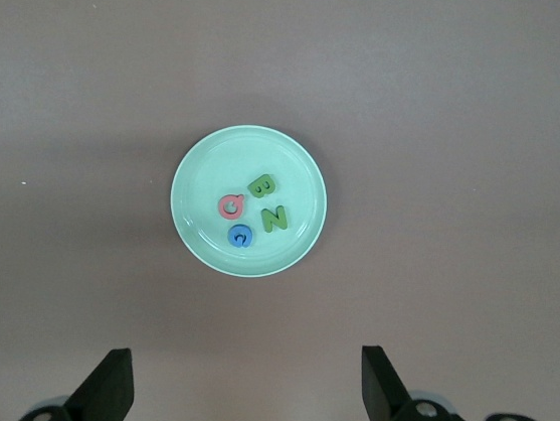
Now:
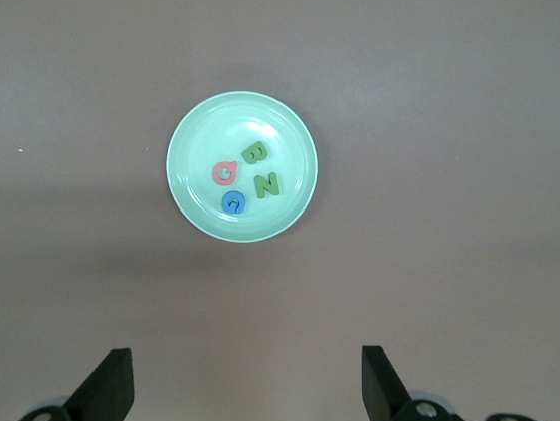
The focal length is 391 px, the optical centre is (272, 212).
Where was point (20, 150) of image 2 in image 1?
[23, 183]
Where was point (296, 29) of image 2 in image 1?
[304, 57]
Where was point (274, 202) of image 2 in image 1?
[282, 236]
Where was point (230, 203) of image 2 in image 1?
[237, 237]
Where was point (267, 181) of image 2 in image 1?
[275, 215]
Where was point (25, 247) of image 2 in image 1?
[33, 278]
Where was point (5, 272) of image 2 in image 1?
[15, 302]
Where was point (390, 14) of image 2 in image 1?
[405, 39]
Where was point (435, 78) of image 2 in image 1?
[453, 106]
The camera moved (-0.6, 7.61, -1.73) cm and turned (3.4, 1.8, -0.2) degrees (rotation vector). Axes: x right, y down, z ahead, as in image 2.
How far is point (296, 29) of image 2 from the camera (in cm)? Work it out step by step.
Same point in image 1: (304, 57)
Lens distortion: small
With the camera's turn undone = (304, 57) rotated by (-3.4, -1.8, 0.2) degrees = (292, 84)
Parallax in y = 84 - 29 = 55 px
Pixels from centre = 84 - 212 = -128 px
Depth = (focal length · move down - pixels from centre · move ahead) / parallax = (391 · 7.61 - (-128) · (-1.73)) / 55 = (2975.51 - 221.44) / 55 = 2754.07 / 55 = 50.1 cm
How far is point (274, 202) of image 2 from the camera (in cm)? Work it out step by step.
Same point in image 1: (282, 236)
Lens distortion: small
With the camera's turn undone = (282, 236) rotated by (-3.4, -1.8, 0.2) degrees = (270, 259)
Parallax in y = 259 - 202 = 57 px
Pixels from centre = 259 - 212 = 47 px
Depth = (focal length · move down - pixels from centre · move ahead) / parallax = (391 · 7.61 - 47 · (-1.73)) / 57 = (2975.51 - (-81.31)) / 57 = 3056.82 / 57 = 53.6 cm
